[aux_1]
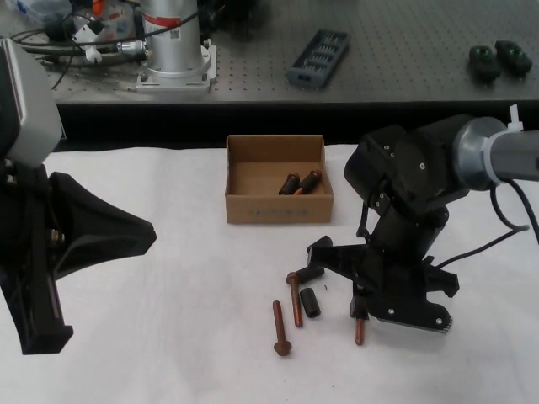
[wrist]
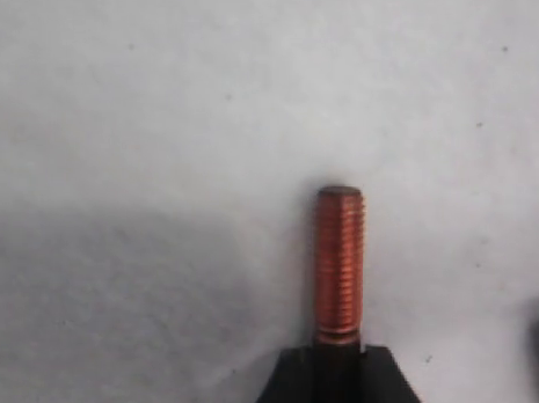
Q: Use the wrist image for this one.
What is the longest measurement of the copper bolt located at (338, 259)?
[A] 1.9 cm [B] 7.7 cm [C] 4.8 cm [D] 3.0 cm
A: D
